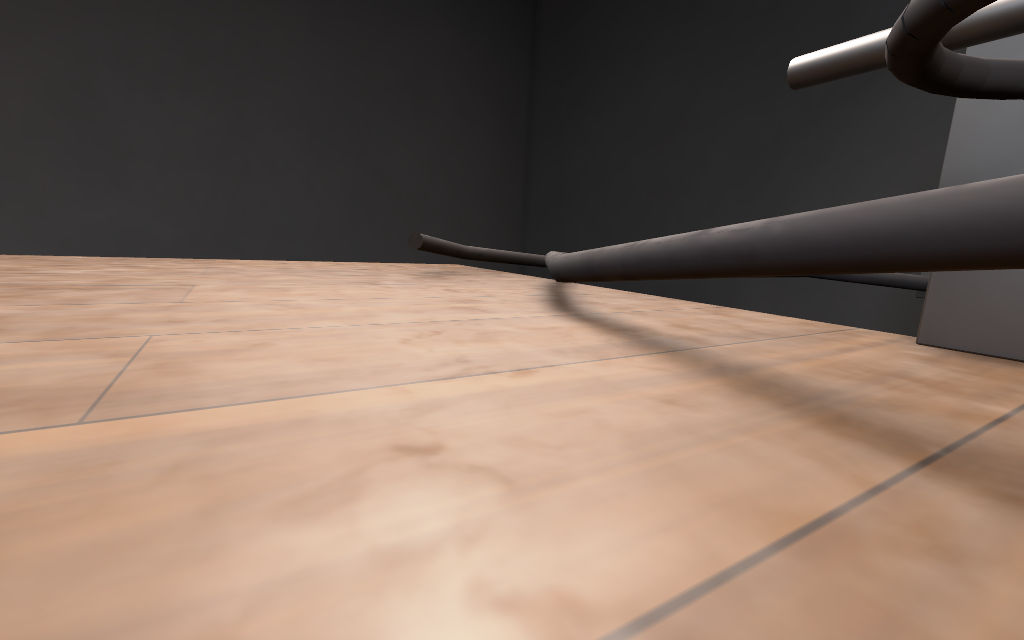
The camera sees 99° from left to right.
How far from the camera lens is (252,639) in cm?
7.0

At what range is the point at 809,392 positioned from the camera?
0.21 meters

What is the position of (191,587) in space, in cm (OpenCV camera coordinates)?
(-5.7, 4.8, 7.9)

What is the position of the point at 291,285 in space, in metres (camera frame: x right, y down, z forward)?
(-0.268, -0.042, 0.538)

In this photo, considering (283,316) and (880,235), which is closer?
(880,235)

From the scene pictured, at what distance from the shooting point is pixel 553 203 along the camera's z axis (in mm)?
2809

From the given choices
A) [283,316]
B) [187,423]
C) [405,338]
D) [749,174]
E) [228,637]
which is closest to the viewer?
[228,637]

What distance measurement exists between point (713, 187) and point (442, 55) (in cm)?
177.8

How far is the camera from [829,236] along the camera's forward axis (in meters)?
0.18

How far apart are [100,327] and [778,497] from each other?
361 millimetres

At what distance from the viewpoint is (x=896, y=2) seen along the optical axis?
4.342 ft

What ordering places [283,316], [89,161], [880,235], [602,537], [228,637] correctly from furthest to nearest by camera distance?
[89,161]
[283,316]
[880,235]
[602,537]
[228,637]

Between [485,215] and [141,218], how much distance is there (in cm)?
178.9

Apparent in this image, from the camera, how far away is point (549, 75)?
9.135 ft

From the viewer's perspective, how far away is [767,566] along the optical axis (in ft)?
0.30

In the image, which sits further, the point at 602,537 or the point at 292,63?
the point at 292,63

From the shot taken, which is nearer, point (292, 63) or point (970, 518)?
point (970, 518)

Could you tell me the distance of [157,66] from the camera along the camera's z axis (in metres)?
1.98

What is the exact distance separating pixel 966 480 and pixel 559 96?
294.3cm

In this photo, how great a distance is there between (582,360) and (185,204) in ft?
8.27

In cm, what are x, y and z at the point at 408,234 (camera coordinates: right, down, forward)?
(-63.0, -52.0, 269.2)

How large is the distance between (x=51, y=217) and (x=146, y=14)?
97.0 centimetres

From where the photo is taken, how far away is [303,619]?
0.07 meters
